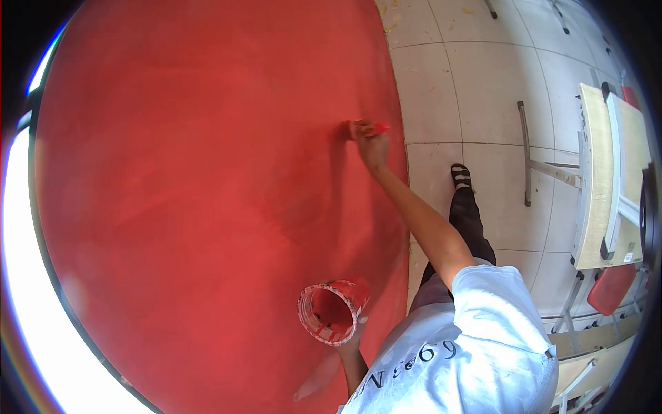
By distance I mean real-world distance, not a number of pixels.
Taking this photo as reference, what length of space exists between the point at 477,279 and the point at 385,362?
177 mm

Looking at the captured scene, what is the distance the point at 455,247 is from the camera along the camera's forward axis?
11.65 inches

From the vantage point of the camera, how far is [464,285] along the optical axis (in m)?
0.221

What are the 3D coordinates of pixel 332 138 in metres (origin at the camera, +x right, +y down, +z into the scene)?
(0.002, -0.185, 0.485)

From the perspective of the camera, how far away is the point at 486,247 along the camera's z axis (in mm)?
482

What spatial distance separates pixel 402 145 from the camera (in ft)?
3.497

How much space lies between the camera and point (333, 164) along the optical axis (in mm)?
508

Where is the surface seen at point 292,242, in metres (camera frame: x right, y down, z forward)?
(-0.075, 0.051, 0.401)

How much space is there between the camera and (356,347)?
30.3 centimetres

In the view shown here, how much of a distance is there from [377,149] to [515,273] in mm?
342

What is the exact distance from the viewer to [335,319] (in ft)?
1.027

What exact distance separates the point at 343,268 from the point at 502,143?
1.003 m

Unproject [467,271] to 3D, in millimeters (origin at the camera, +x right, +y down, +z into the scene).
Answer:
(188, 77, 243)

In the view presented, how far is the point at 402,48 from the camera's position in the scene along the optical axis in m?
0.876

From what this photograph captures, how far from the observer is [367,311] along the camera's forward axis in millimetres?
741
